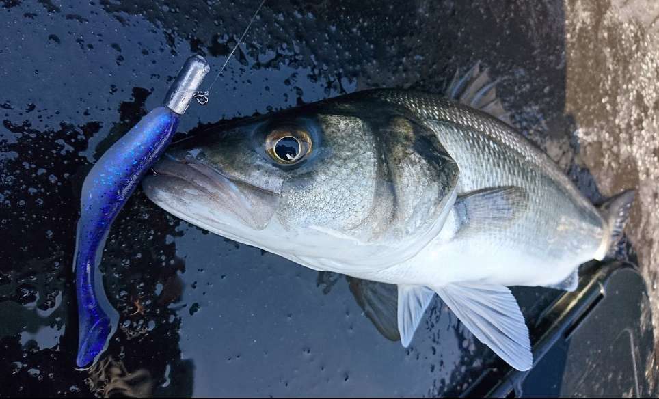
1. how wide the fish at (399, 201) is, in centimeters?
Probably around 10.9 centimeters.
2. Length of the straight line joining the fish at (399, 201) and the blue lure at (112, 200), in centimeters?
12.1 centimeters
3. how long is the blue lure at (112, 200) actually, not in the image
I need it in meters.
Looks like 0.137 meters.
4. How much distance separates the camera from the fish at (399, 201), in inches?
Roughly 9.5 inches.
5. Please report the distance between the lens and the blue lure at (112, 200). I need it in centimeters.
Looks like 23.5 centimeters.
